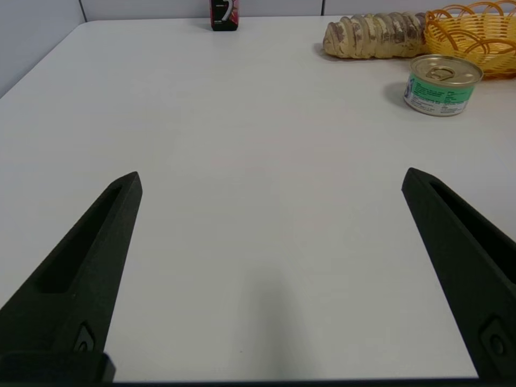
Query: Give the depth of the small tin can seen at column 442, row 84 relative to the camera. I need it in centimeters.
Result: 32.2 cm
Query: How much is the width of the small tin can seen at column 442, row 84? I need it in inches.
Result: 2.3 in
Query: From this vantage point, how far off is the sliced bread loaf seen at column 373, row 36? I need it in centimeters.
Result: 42.7 cm
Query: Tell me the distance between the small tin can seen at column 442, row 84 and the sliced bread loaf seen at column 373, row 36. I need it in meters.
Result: 0.144 m
